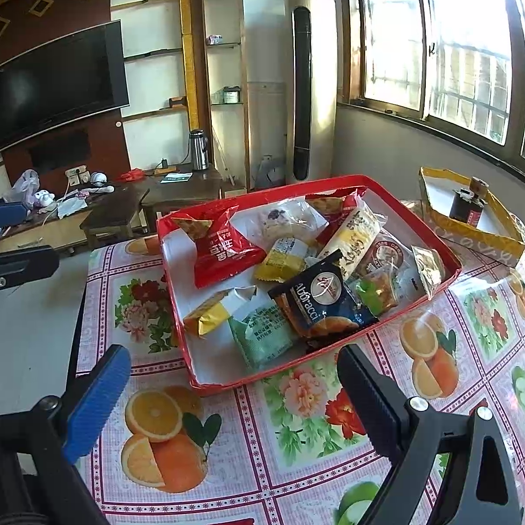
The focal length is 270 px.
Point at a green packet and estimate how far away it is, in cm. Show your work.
Location: (263, 336)
Edge pixels: (238, 346), (287, 321)
Apparent size = sqrt((287 - 238)**2 + (346 - 321)**2) = 55 px
Physical size ~ 4.2 cm
Depth = focal length * physical size / apparent size = 270 * 4.2 / 55 = 20.6 cm
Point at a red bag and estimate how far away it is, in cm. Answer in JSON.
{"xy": [224, 253], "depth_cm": 24.8}
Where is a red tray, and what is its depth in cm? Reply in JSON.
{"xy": [207, 361], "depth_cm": 20.1}
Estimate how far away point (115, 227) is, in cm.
107.9
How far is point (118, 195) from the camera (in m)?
1.295
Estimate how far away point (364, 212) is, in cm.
23.2
